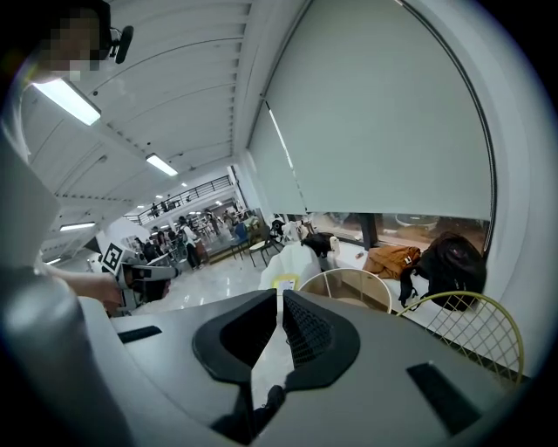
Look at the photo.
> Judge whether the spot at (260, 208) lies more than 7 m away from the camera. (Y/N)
N
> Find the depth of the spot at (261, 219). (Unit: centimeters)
373.2
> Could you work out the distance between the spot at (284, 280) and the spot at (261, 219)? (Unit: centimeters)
250.1
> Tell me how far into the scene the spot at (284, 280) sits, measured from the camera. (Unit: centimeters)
144.1
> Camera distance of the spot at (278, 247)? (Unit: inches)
118.8
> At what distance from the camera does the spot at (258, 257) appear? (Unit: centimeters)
296.8
